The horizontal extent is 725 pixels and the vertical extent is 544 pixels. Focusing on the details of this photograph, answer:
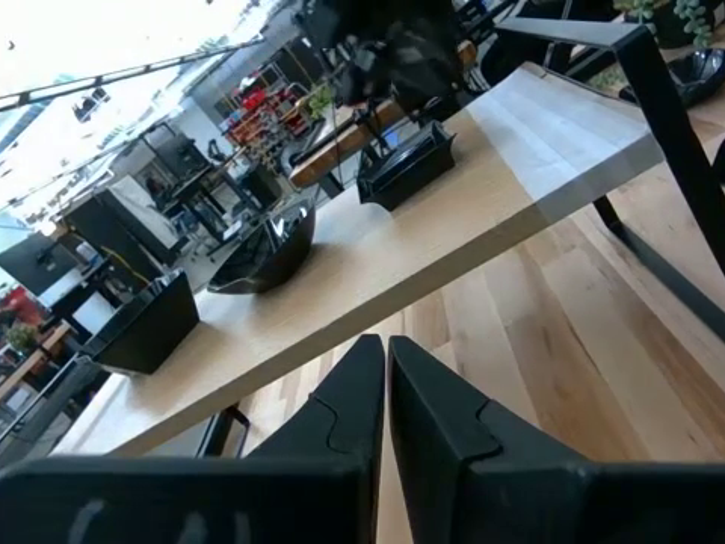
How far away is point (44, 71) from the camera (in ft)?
9.842

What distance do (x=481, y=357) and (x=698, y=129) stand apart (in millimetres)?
289

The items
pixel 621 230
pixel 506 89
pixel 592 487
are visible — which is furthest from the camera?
pixel 621 230

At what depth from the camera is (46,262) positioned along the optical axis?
309.4cm

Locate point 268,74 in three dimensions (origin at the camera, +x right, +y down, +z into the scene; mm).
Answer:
(-624, -1295, 3199)

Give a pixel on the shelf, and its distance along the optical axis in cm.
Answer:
(313, 315), 24.7 cm

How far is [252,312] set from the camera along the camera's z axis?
1.018 ft

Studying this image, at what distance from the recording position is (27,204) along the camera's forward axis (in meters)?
3.098

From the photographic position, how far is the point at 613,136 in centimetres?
19.8

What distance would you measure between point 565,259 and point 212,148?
10.904ft

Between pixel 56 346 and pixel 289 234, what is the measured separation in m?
3.238

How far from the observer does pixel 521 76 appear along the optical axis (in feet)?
1.105

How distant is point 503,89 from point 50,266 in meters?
3.487

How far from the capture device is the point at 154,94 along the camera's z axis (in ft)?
10.681

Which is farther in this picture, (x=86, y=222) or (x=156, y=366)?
(x=86, y=222)

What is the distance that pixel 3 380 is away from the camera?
272.0 centimetres

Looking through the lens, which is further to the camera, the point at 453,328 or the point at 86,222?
the point at 86,222

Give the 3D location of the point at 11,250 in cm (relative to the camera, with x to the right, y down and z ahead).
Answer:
(-223.1, -13.9, 300.5)
